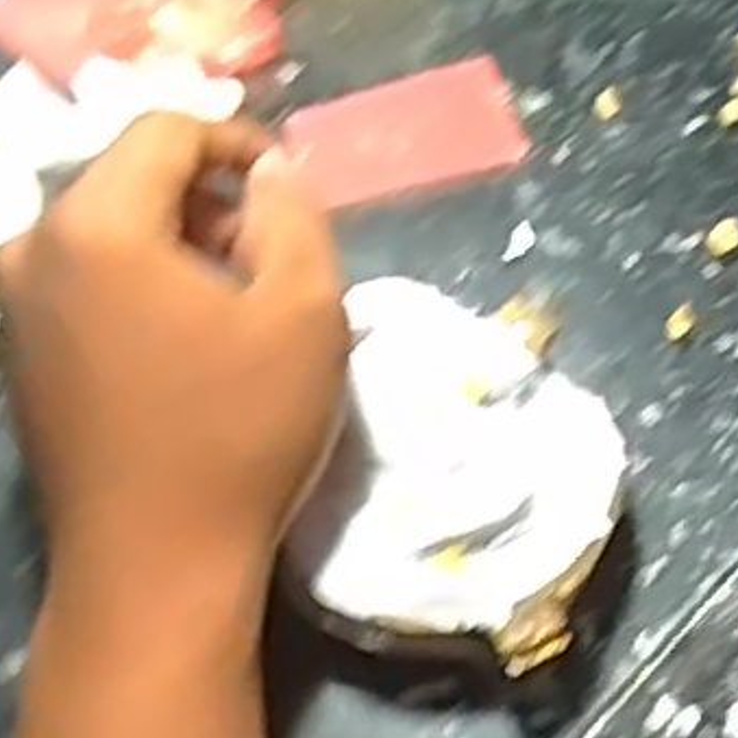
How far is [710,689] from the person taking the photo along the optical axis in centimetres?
33.7

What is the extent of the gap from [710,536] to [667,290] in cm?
8.6

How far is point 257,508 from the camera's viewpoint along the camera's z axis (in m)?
0.299

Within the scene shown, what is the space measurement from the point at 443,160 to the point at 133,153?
139 mm

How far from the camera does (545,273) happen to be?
0.403 meters

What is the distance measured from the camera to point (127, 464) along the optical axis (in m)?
0.293

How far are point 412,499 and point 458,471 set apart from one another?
15 mm

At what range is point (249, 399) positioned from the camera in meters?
0.295

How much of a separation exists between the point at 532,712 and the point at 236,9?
0.259m

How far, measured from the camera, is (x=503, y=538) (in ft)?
1.095

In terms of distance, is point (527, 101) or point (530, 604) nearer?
point (530, 604)

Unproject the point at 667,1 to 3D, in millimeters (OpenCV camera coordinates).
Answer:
(113, -140, 454)

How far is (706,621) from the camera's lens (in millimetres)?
346

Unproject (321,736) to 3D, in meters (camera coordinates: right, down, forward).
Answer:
(-0.012, 0.100, 0.344)

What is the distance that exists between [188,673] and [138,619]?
0.054ft

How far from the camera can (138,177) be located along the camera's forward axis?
30.6 cm

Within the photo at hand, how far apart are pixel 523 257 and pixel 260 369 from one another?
5.46 inches

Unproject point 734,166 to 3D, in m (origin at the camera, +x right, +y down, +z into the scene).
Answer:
(0.128, -0.071, 0.415)

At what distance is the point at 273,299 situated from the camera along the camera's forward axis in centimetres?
29.8
